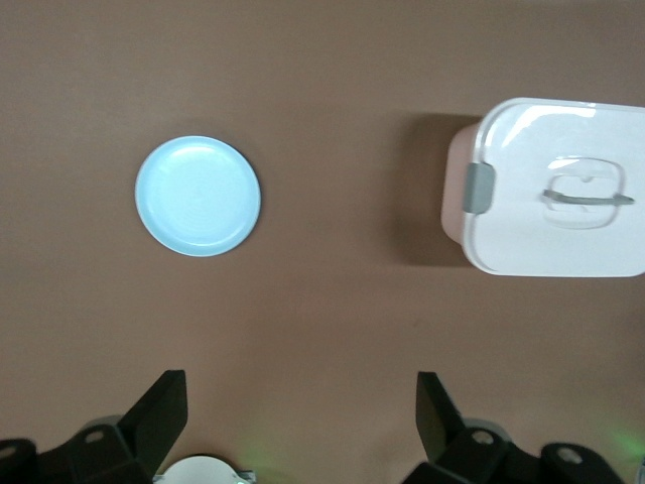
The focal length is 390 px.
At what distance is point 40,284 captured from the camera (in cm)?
61.6

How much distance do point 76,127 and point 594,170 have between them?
0.745 meters

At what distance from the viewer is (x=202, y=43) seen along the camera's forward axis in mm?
574

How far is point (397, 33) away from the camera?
23.84 inches

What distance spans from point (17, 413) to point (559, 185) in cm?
92.5

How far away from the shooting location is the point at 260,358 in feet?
2.263

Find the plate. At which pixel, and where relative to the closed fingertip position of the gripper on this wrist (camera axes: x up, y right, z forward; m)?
(199, 197), offset (0.140, -0.189, 0.451)

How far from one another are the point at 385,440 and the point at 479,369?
0.228m

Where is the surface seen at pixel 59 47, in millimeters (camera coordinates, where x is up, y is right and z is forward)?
(282, -378, 552)

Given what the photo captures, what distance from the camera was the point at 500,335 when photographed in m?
0.743

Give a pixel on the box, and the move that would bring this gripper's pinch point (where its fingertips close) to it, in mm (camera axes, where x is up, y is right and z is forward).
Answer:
(553, 193), offset (135, 323, 367)

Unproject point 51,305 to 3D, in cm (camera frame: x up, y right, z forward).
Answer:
(-9.5, -44.2, 62.5)

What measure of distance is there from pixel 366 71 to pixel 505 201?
29.2 cm

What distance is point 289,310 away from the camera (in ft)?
2.225

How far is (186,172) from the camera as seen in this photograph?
23.81 inches

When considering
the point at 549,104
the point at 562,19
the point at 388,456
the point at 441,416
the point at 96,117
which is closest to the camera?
the point at 441,416

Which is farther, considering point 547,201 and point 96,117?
point 96,117

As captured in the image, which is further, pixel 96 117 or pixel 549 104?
pixel 96 117

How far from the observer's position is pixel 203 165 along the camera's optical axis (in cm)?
60.6
